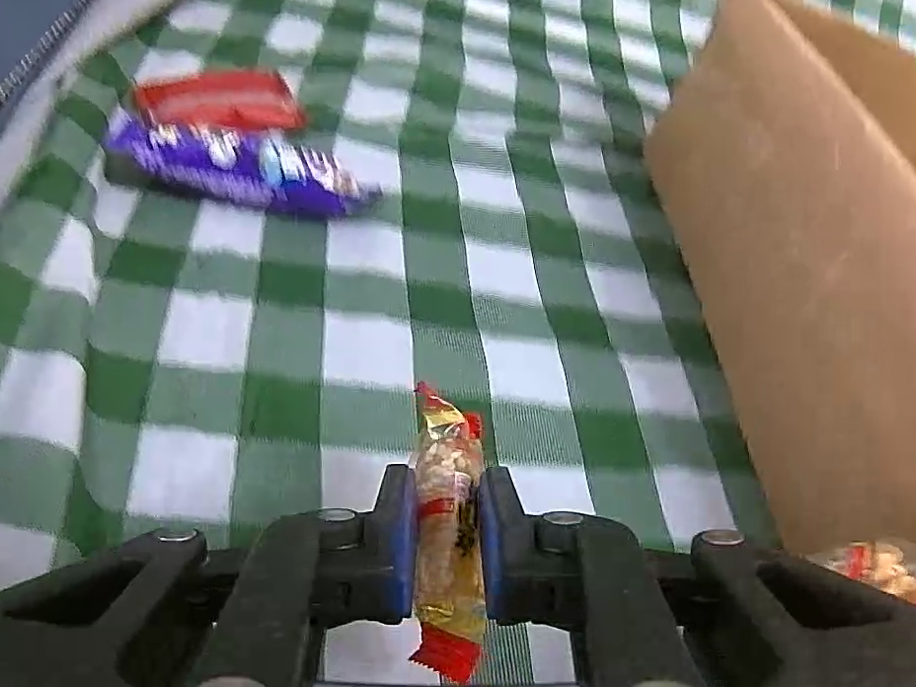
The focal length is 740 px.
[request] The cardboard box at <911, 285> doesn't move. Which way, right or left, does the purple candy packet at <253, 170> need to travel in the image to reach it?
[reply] right
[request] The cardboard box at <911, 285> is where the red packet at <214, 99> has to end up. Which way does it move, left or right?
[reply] right
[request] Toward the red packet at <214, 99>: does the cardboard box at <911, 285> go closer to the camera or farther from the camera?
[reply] farther
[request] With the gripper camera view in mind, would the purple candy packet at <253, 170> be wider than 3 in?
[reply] no
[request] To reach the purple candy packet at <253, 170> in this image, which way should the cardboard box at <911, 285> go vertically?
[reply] up
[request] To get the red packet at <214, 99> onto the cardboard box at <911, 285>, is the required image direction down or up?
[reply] down
